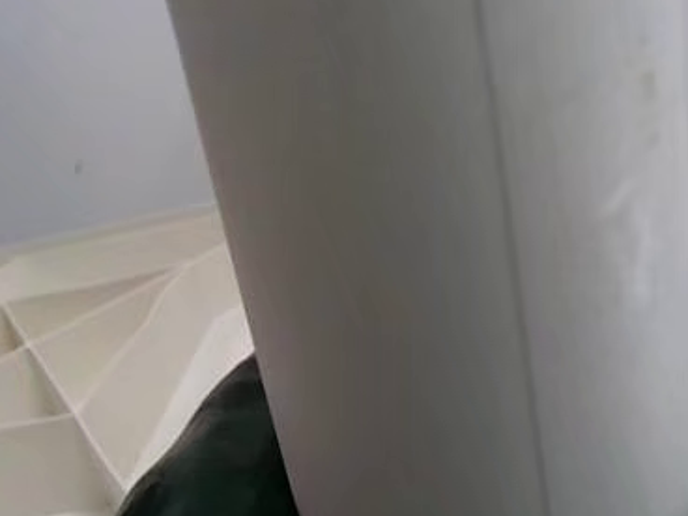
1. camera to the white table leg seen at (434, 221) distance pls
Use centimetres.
5.4
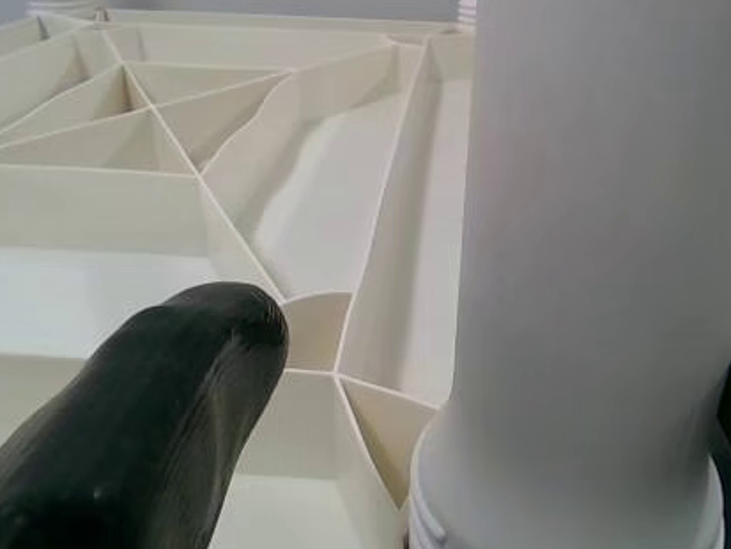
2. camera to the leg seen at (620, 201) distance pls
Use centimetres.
6.4
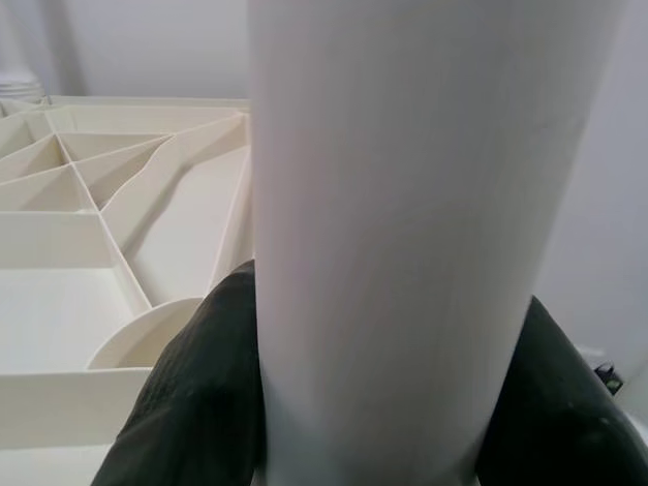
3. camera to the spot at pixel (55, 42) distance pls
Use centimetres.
51.0
